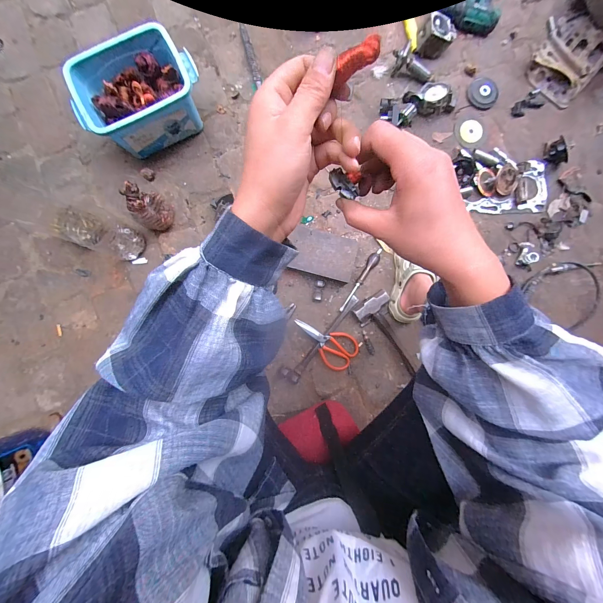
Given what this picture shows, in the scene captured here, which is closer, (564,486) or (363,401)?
(564,486)

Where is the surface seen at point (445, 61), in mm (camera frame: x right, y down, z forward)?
(422, -706, 776)

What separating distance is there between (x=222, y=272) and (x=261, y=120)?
0.11 metres

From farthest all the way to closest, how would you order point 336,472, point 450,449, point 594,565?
point 336,472
point 450,449
point 594,565

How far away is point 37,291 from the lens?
2.497 ft

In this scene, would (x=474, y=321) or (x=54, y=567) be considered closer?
(x=54, y=567)

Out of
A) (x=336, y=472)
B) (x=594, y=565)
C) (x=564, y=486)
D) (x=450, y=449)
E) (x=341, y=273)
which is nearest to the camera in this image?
(x=594, y=565)

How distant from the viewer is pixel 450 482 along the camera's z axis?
12.51 inches

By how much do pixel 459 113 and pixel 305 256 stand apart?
61.8 centimetres

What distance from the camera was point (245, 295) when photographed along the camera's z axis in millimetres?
211

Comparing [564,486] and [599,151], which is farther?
[599,151]

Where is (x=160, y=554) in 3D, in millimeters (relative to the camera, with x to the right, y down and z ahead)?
(-85, 152, 159)

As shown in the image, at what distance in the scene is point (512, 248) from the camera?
2.504 feet

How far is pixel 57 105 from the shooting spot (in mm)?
753

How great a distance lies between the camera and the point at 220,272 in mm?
196

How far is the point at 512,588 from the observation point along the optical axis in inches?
7.67

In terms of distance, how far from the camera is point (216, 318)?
0.651 feet

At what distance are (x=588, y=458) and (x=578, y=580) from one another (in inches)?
3.40

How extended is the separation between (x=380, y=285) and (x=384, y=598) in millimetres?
647

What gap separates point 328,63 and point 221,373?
0.765ft

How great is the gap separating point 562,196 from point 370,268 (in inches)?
22.73

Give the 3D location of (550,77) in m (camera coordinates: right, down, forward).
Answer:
(0.692, -0.623, 0.735)

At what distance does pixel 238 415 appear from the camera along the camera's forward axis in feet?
0.83
